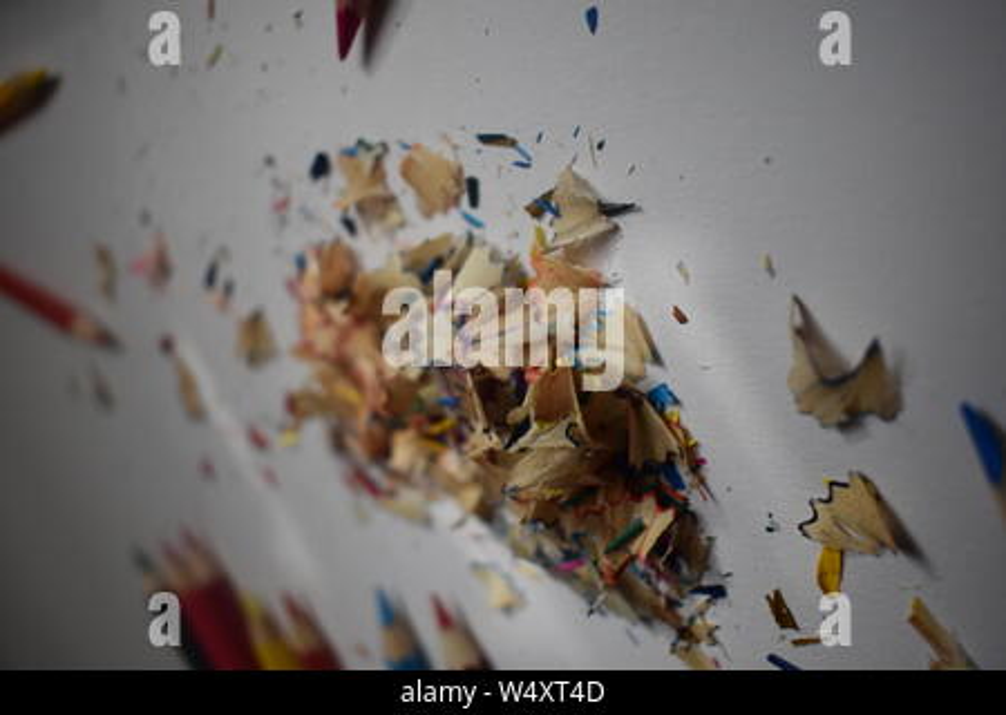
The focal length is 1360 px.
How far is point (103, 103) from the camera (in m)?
0.352
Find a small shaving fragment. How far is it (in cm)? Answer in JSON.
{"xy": [834, 378], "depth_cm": 22.2}
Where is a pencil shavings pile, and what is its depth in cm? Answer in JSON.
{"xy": [504, 416], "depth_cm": 26.5}
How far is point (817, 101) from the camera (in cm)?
21.4
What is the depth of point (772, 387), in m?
0.231
